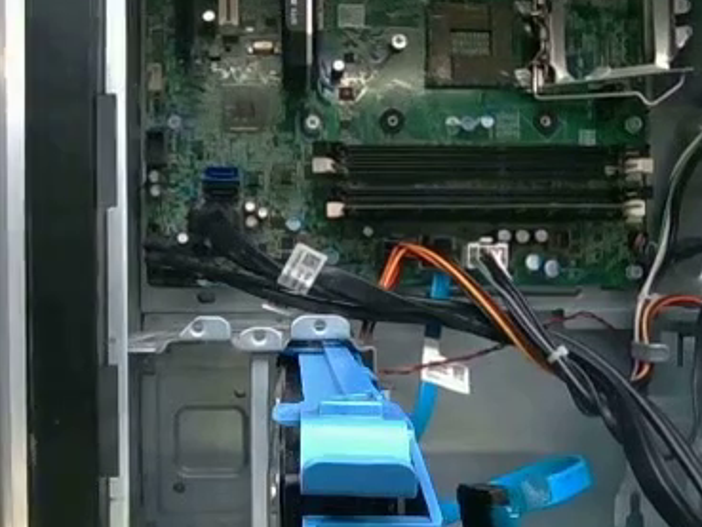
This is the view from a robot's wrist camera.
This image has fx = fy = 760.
Q: Let me know whether the surface at (419, 242) is farther from the camera than 200 millimetres. Reply YES or NO.
A: YES
Q: Tell me if the surface at (390, 29) is beyond 200 millimetres from the camera. Reply YES or NO.
A: YES
Q: Please tell me the depth of the surface at (48, 371) as seen from the camera. In mm, please.
A: 199 millimetres
Q: From this vantage point, how far off is the surface at (436, 463)? In mm, please.
A: 384 millimetres
Q: Depth estimate for the surface at (175, 94), please. In mm, please.
A: 361 millimetres
Q: Guess how far the surface at (290, 301) is from the lens. In mm, please.
A: 304 millimetres
